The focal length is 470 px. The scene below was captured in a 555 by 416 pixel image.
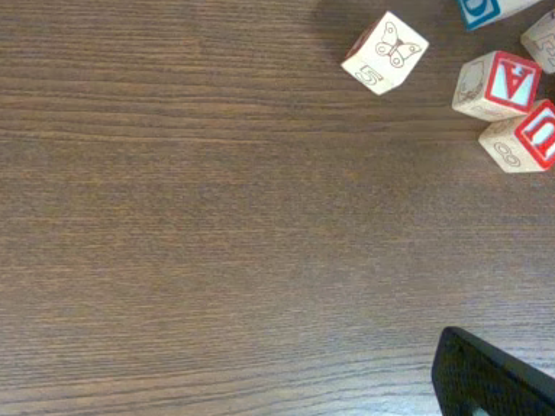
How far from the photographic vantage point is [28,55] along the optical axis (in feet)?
0.820

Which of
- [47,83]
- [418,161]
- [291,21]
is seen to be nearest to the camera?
[47,83]

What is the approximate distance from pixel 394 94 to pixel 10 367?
281 mm

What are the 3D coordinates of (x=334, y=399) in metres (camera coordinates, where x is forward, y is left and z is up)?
(0.298, -0.033, -0.116)

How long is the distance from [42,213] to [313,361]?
0.184 metres

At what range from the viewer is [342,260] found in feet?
0.976

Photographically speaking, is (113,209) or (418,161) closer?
(113,209)

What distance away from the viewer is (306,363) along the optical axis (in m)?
0.294

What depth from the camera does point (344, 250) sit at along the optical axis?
0.976 ft

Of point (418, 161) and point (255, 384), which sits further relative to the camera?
point (418, 161)

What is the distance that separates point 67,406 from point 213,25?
0.787 ft

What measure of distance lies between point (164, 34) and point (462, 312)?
0.252m

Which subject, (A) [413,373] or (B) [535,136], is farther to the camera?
(A) [413,373]

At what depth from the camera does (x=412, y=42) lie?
27.0cm

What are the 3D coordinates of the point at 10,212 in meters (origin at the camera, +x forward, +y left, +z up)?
(0.250, 0.152, -0.003)

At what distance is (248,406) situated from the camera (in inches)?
11.25

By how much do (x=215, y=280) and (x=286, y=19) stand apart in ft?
0.535

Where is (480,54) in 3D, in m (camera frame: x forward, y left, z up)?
(0.315, -0.127, 0.098)

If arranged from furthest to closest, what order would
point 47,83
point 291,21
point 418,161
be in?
point 418,161 > point 291,21 > point 47,83

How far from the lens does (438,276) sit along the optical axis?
31.2 centimetres

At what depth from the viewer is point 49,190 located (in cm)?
25.5

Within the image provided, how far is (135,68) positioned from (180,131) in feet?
0.148

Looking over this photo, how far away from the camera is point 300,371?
0.961ft
